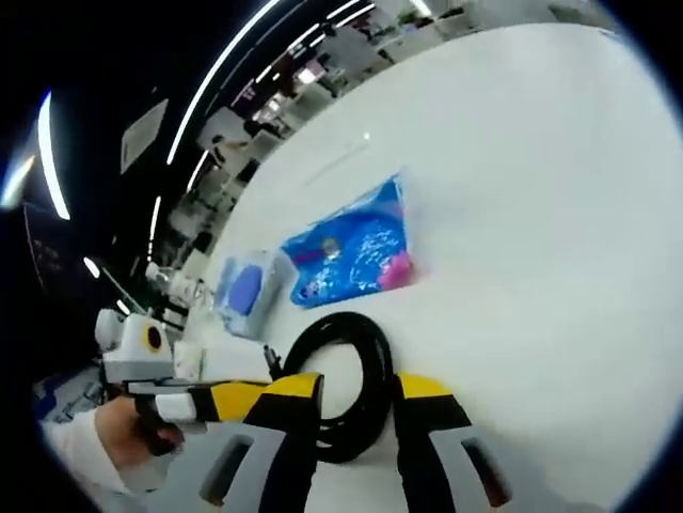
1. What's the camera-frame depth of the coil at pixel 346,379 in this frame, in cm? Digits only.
14.2
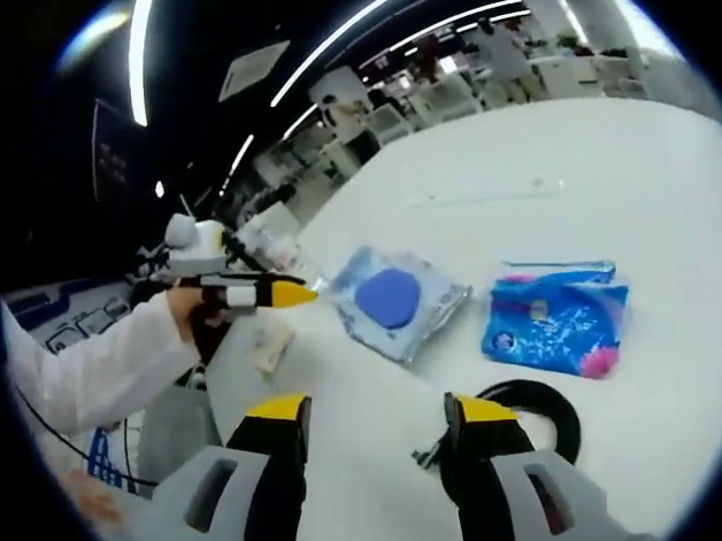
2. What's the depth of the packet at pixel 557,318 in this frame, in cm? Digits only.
15.1
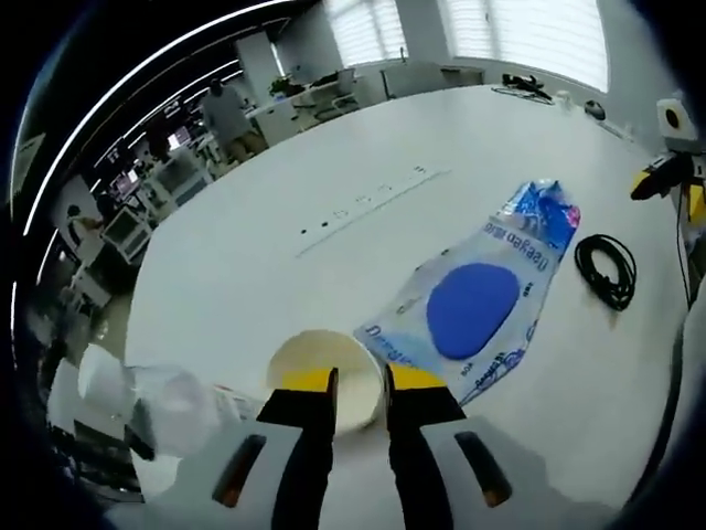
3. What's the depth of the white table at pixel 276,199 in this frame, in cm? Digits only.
43.9
